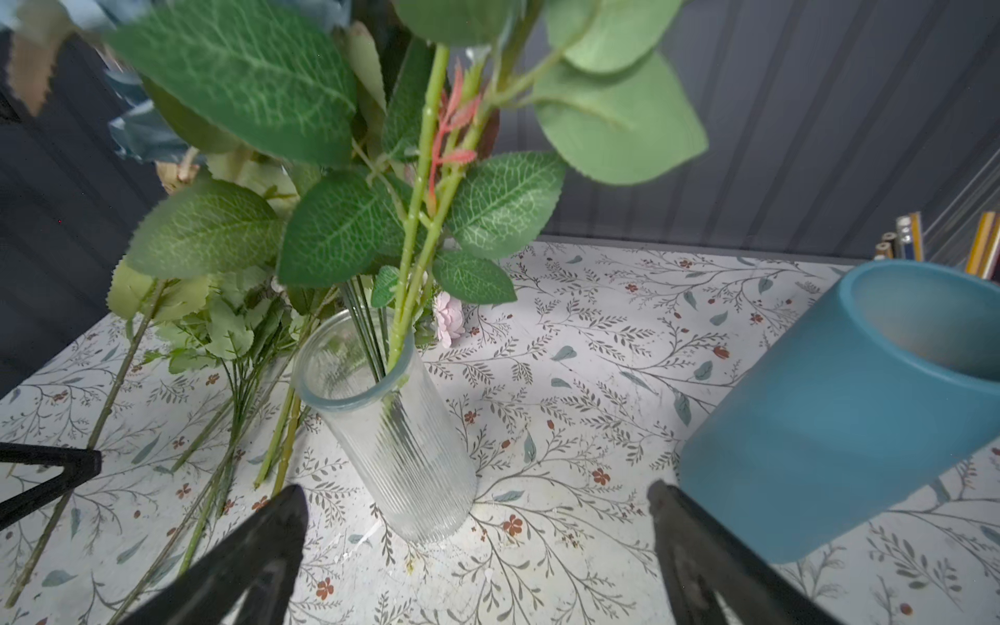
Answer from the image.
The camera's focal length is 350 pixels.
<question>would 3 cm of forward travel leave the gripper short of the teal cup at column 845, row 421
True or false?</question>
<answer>true</answer>
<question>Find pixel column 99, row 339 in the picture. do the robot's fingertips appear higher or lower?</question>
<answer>lower</answer>
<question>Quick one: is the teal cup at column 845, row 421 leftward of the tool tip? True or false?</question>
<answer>false</answer>
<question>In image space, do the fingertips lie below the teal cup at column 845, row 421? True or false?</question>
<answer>true</answer>
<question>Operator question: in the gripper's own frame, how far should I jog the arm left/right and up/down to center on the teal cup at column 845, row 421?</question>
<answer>17.0 cm right; 3.1 cm down</answer>
